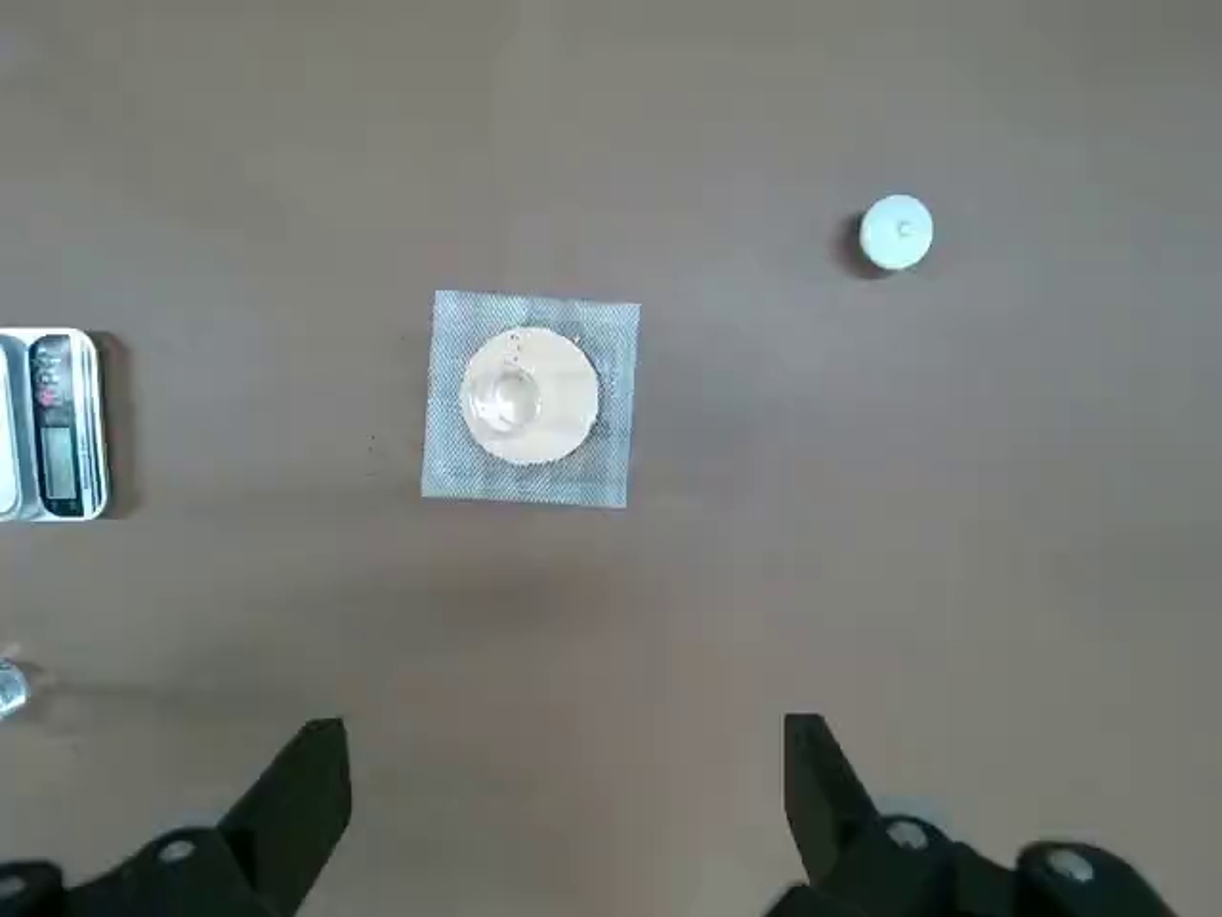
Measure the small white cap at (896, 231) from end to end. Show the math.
Physical size ≈ 5.3 cm
Opposite edges: (896, 195), (896, 270)
Apparent size = 270 - 195 = 75 px
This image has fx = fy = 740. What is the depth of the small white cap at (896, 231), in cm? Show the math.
Distance = focal length · physical size / apparent size = 740 · 5.3 / 75 = 52.3 cm
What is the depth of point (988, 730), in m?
0.592
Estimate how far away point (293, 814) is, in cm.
12.1
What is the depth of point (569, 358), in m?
0.444
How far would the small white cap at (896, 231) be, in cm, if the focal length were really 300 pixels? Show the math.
Distance = focal length · physical size / apparent size = 300 · 5.3 / 75 = 21.2 cm
